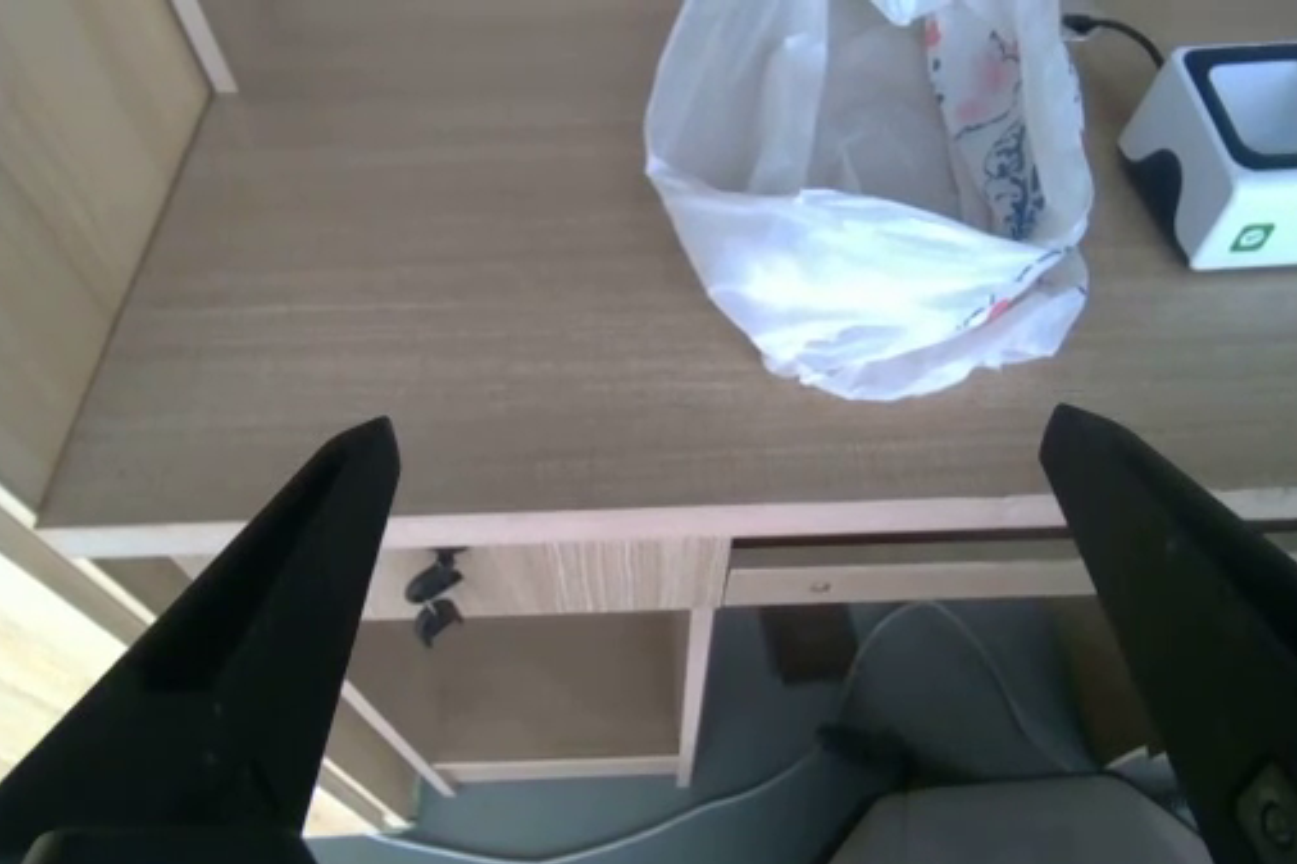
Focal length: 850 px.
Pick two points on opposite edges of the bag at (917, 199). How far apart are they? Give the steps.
True size ~ 20.4 cm
Endpoints: (665, 199), (1090, 199)
Size in the image = 1090 - 665 = 425 px
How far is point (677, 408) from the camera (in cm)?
41.4
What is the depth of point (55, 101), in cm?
40.3
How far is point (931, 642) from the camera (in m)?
1.095
